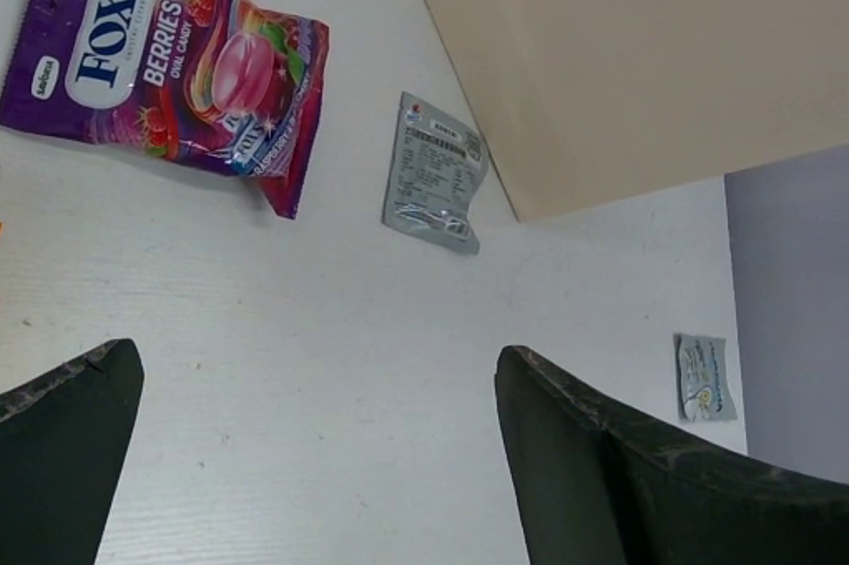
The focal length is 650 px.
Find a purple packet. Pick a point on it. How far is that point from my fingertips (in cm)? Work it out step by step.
Where the fingertips would meet: pixel (314, 359), depth ≈ 14.9 cm
Purple packet: pixel (142, 55), depth ≈ 34.8 cm
Forward = object depth − fingertip depth = 34.8 − 14.9 = 19.9 cm
Right of the fingertips ≈ -10.0 cm
Down from the fingertips ≈ -14.0 cm
Total distance = √(forward² + right² + down²) = √(19.9² + (-10.0)² + (-14.0)²) = 26.3 cm
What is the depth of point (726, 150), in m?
0.428
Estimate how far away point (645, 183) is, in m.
0.473
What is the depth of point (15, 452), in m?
0.095
